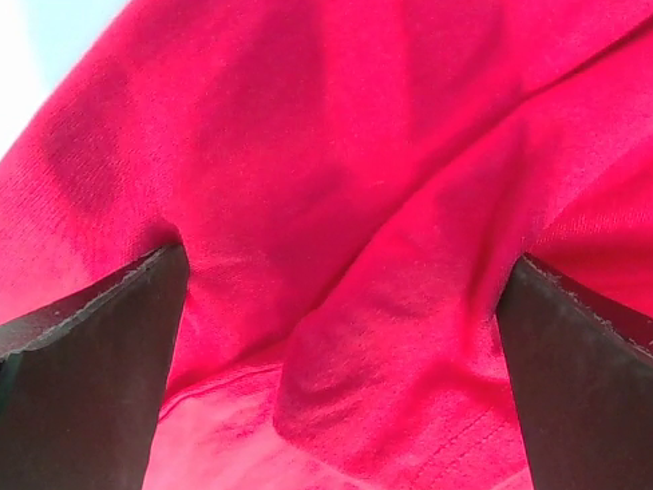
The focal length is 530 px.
**What is the range offset of the spot at pixel (320,363) behind the spot at pixel (44,372)? Report lengths in inches. Format: JSON**
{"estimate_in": 3.0}

**What is the range offset of the spot at pixel (497,226) behind the spot at pixel (574,402)? Report lengths in inches. Format: JSON**
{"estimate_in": 1.4}

**What is the range offset of the spot at pixel (312,449) behind the spot at pixel (379,27)? Report lengths in inches. Format: JSON**
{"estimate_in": 1.8}

**What's the z-distance of the cloth at pixel (341,106) from the camera? Report lengths in inches. Format: JSON**
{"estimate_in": 5.4}

**Tell me if the spot at pixel (497,394) is beyond 4.2 inches from the camera. Format: JSON**
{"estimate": true}

**distance from the cloth at pixel (341,106) to the spot at pixel (312,449)? Report lengths in inches. Format: JSON**
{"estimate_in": 4.5}

